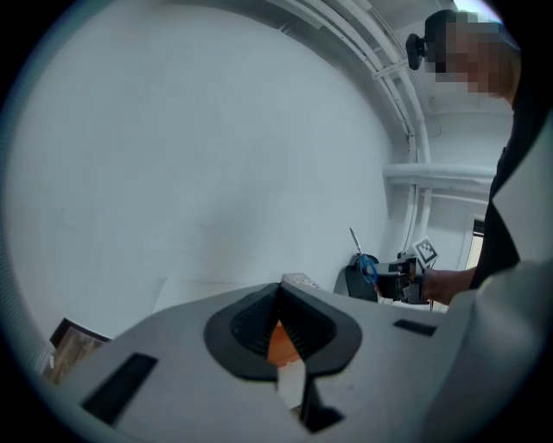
### ok so the spot at pixel (x=288, y=114) and the spot at pixel (x=187, y=138), which one is further away from the camera in this shot
Reply in plain English.
Between the spot at pixel (x=288, y=114) and the spot at pixel (x=187, y=138), the greater distance from the camera belongs to the spot at pixel (x=288, y=114).

### Estimate the camera's range to the spot at pixel (x=383, y=240). (in inches) Reply in plain English.
Along the camera's viewing axis, the spot at pixel (x=383, y=240) is 57.8 in out.

### Quick one: the spot at pixel (x=364, y=223) nearer the lens than the spot at pixel (x=190, y=226)?
No.

### Say which is more distant from the camera: the spot at pixel (x=238, y=223) or the spot at pixel (x=320, y=248). Reply in plain English.
Given the spot at pixel (x=238, y=223) and the spot at pixel (x=320, y=248), the farther one from the lens is the spot at pixel (x=320, y=248).

### Let me check the distance from the spot at pixel (x=187, y=138) to the spot at pixel (x=383, y=240). (in inches) Reply in plain English.
The direct distance between the spot at pixel (x=187, y=138) and the spot at pixel (x=383, y=240) works out to 85.8 in.

